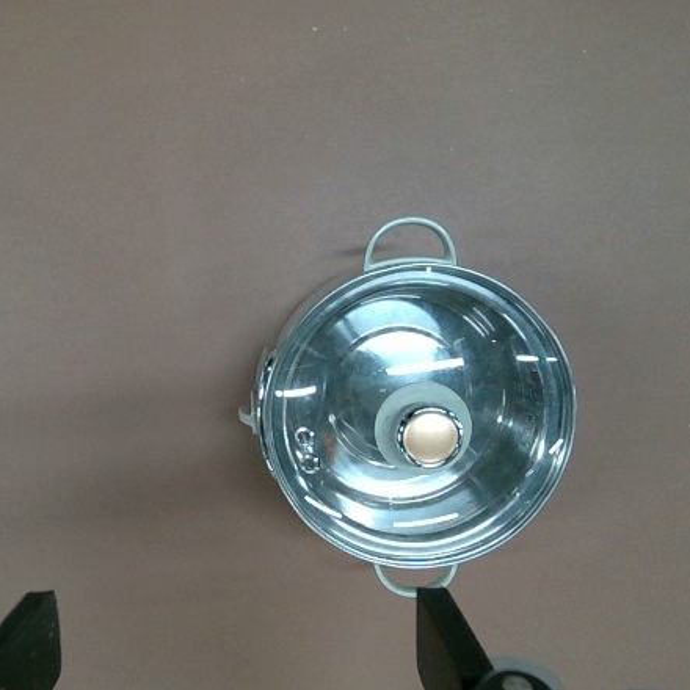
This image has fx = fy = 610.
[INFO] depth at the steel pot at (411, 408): 43.0 cm
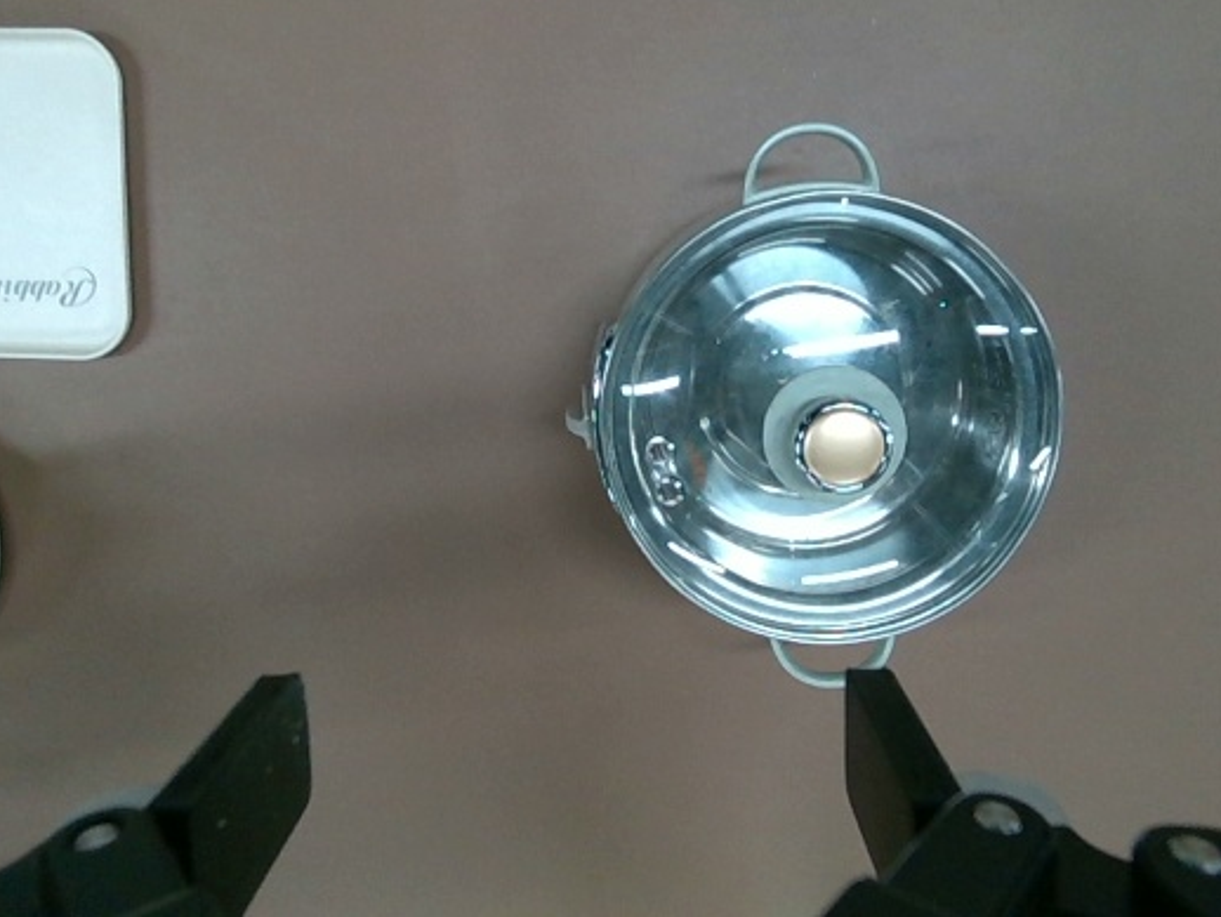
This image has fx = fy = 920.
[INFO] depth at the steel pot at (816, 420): 43.3 cm
